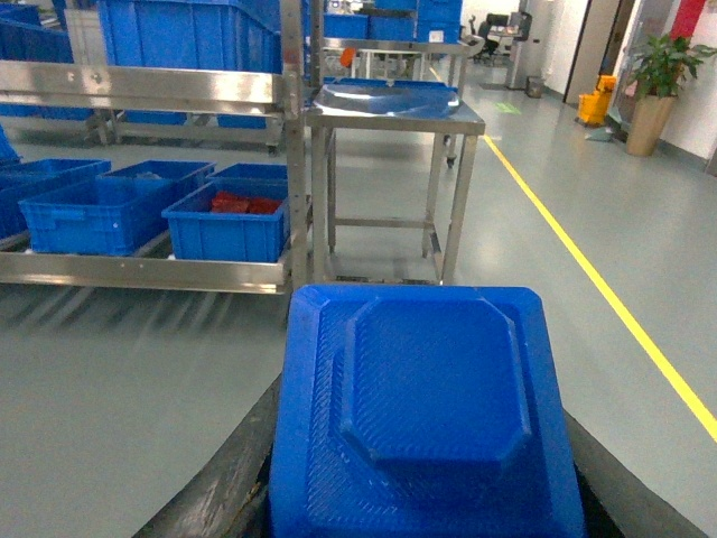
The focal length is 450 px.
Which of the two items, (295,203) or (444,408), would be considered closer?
(444,408)

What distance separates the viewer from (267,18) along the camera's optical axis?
1.457 m

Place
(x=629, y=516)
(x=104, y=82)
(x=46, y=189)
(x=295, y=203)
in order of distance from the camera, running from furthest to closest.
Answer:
1. (x=46, y=189)
2. (x=295, y=203)
3. (x=104, y=82)
4. (x=629, y=516)

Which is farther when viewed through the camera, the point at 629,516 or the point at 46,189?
the point at 46,189

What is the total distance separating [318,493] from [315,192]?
147.0 cm

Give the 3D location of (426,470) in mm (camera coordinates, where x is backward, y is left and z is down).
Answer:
(-63, -8, 27)

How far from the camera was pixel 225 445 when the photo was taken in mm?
75

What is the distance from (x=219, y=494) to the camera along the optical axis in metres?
0.060

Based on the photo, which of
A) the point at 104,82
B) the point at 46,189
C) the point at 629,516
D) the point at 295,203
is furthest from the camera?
the point at 46,189

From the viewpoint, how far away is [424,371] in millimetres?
68

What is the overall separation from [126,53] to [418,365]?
1.325 meters

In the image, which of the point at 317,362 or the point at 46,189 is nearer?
the point at 317,362

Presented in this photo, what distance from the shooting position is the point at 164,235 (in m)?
1.588

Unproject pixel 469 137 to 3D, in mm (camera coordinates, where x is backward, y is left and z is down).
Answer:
(-1397, -309, -442)

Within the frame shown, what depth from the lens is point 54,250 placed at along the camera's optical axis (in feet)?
4.715

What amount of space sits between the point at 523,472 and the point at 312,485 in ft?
0.098

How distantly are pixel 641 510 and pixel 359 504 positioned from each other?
1.49 inches

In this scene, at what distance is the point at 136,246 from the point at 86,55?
80.7cm

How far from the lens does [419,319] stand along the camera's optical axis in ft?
0.233

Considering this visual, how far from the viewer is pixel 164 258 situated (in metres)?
1.474

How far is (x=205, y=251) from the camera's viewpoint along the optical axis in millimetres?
1419

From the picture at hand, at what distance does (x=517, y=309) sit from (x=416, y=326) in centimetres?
1.7

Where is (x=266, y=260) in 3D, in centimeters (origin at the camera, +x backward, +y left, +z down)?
(-143.3, 32.8, -6.2)
